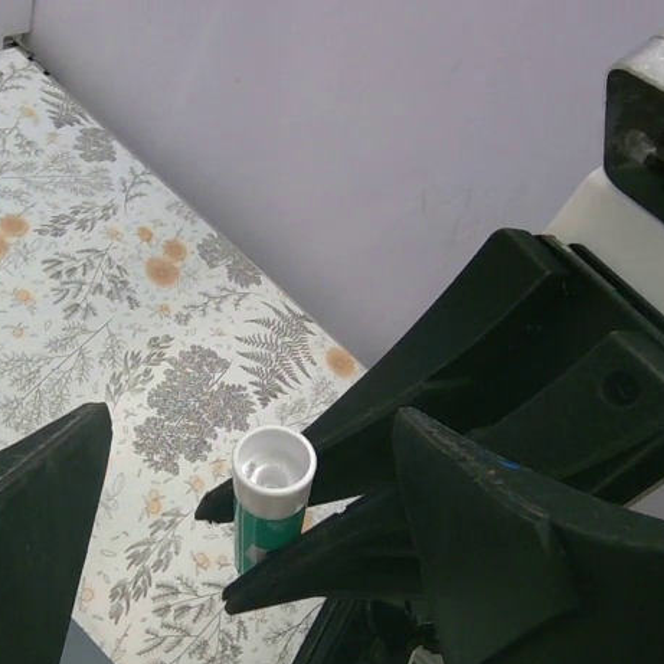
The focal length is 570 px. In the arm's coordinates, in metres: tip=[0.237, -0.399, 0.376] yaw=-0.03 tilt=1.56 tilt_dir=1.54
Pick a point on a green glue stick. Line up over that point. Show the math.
Green glue stick: at (274, 461)
Where the gripper would land: (22, 655)
Offset right in the picture ~ 0.003 m
Offset up in the picture ~ -0.015 m (as if seen from straight overhead; perspective puts the point's pixel above the landing spot)
Picture right, in the arm's axes = (cos(yaw), sin(yaw)) = (cos(-0.03), sin(-0.03)) = (1.000, -0.030)
Picture up, in the arm's axes = (-sin(yaw), cos(yaw)) = (0.030, 1.000)
Move = offset right * picture right + offset up * picture up = 0.003 * (1.000, -0.030) + (-0.015) * (0.030, 1.000) = (0.003, -0.015) m
New position = tip + move = (0.237, -0.399) + (0.003, -0.015) = (0.240, -0.414) m
Length of the move = sqrt(0.003**2 + (-0.015)**2) = 0.015 m
Lined up to begin with (within 0.02 m)? 0.015 < 0.02, so yes
